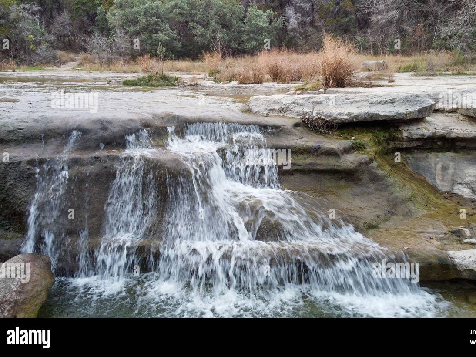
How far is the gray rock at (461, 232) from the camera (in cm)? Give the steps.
Endpoints: (448, 230), (471, 235)
Real size ≈ 24.6 cm
Apparent size = √((471 − 448)² + (235 − 230)²) = 24 px
Focal length ≈ 350 px
Distance = focal length × real size ÷ apparent size = 350 × 24.6 ÷ 24 = 358.8 cm
